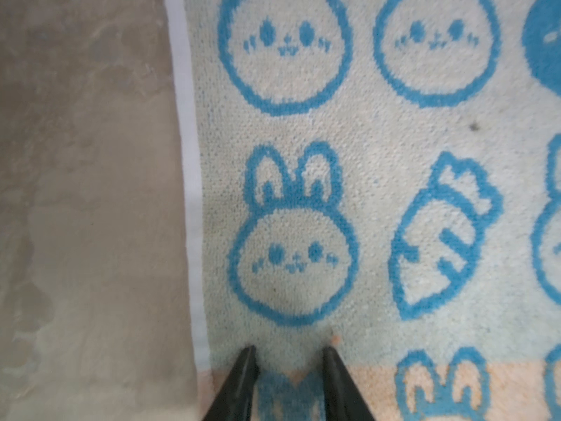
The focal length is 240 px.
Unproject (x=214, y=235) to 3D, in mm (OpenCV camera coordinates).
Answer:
(-27, 9, 97)

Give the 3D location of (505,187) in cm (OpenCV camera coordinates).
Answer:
(8.7, -0.8, 8.8)

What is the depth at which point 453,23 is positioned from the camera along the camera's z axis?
8.6 cm

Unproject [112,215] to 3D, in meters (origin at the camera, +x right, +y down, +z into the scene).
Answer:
(-0.070, 0.002, 0.102)

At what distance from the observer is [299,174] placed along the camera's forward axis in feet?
0.303

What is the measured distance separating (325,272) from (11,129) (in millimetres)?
141

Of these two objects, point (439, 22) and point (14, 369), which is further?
point (14, 369)

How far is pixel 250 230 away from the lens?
95mm

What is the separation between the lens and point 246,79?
9.4 cm

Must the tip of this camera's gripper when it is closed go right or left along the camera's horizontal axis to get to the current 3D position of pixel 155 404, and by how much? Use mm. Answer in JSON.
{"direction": "left", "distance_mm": 56}

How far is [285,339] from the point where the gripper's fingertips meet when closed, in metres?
0.001

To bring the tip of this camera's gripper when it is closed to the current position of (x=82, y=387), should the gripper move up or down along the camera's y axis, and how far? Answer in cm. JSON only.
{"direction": "down", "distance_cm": 2.2}

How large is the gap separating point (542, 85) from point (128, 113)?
16.4cm

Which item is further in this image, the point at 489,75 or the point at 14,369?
the point at 14,369

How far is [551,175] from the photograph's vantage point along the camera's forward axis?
87 millimetres

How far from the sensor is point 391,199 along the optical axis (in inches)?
3.55

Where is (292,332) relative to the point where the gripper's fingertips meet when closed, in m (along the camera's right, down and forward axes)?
(0.002, -0.002, 0.000)

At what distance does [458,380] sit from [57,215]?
0.176m

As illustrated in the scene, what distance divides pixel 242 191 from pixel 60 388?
0.111 metres

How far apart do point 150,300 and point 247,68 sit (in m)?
0.098

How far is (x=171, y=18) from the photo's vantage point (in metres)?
0.096

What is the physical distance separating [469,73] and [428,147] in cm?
3.1

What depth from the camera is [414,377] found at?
95 millimetres

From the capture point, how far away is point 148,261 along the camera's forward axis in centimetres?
10.2
